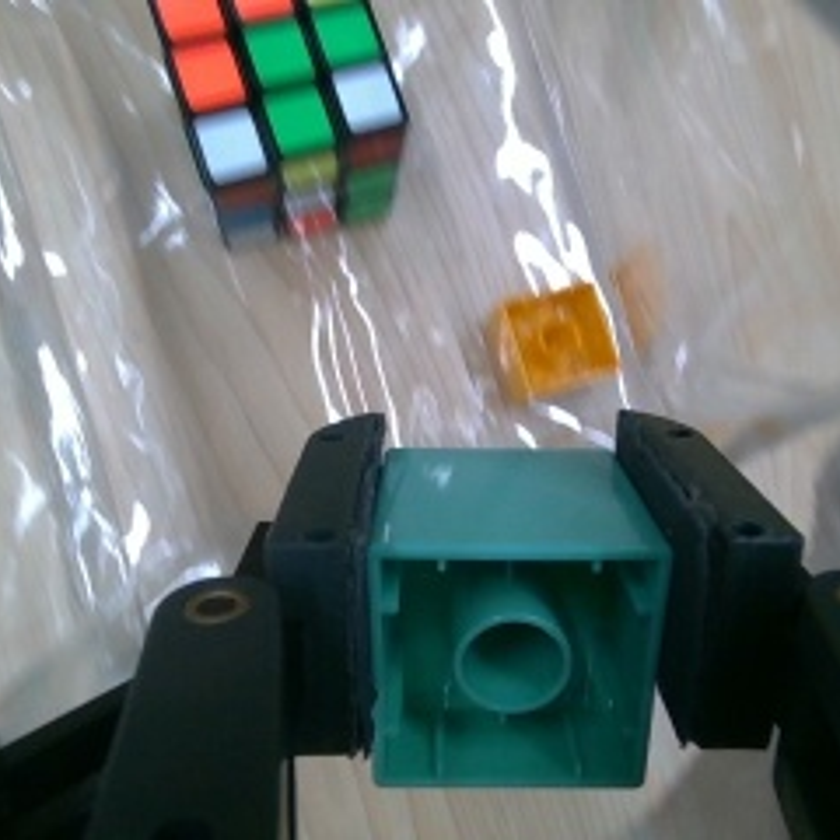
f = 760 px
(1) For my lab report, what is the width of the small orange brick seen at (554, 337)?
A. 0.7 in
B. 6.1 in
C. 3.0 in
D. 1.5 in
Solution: D
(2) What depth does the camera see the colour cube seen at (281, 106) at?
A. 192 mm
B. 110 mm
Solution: A
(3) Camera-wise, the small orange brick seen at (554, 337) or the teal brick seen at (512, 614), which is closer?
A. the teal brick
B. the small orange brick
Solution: A
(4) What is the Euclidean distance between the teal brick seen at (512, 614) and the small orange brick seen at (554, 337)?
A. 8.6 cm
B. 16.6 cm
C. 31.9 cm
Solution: B
